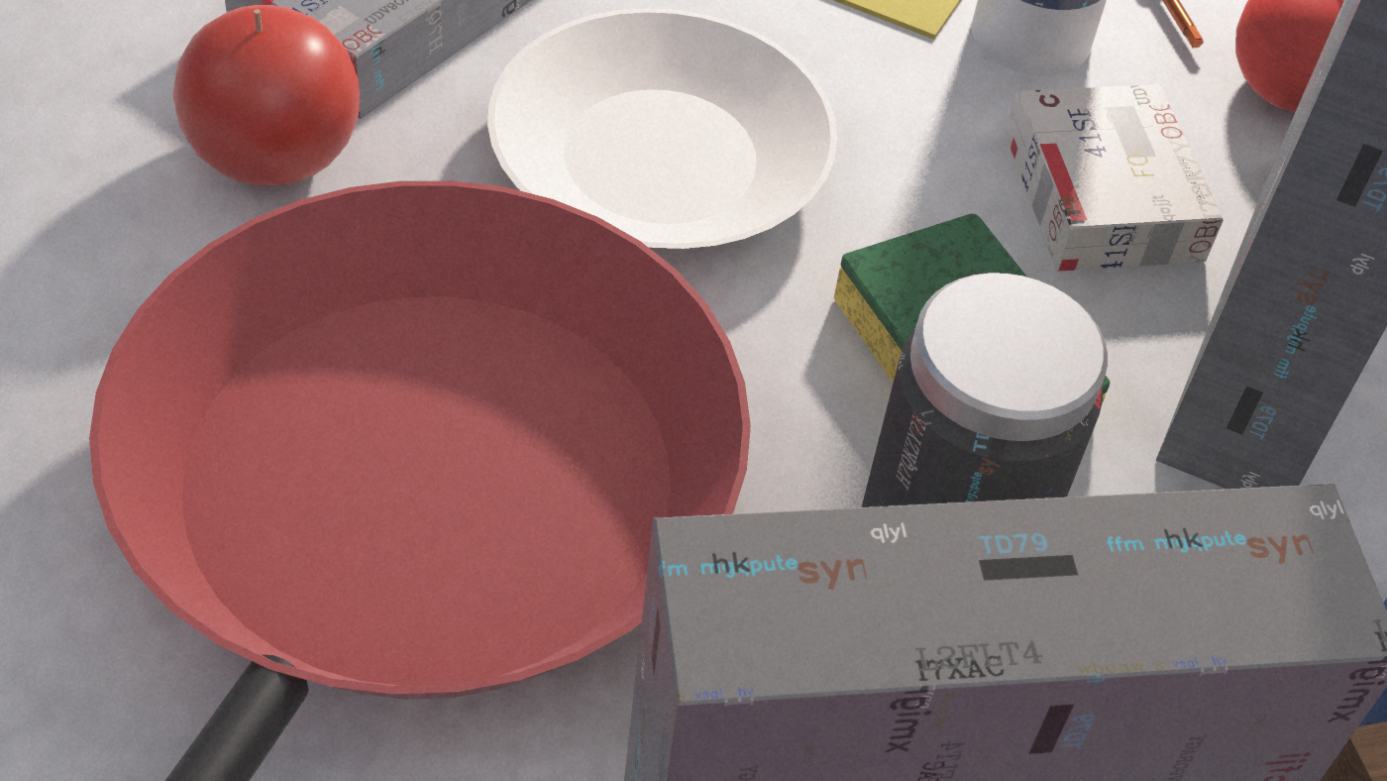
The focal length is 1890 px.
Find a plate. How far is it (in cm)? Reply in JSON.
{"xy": [664, 126], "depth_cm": 86.2}
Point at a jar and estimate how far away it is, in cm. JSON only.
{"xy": [990, 396], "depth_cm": 60.4}
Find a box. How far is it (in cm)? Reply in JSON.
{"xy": [1112, 177], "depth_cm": 82.9}
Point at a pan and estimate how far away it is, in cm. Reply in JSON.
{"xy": [409, 445], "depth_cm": 73.5}
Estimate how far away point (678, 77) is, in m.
0.88
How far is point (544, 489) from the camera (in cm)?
72.7
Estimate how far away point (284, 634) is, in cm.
67.6
